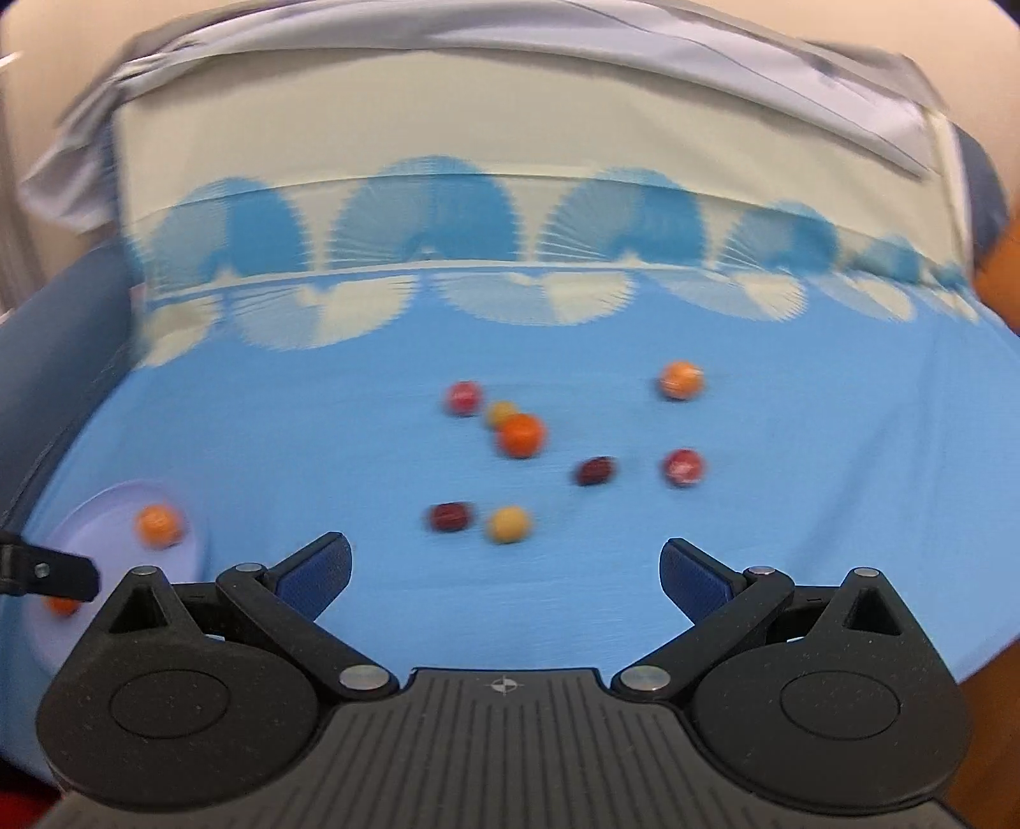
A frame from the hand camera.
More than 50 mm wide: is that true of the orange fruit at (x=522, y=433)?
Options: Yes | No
No

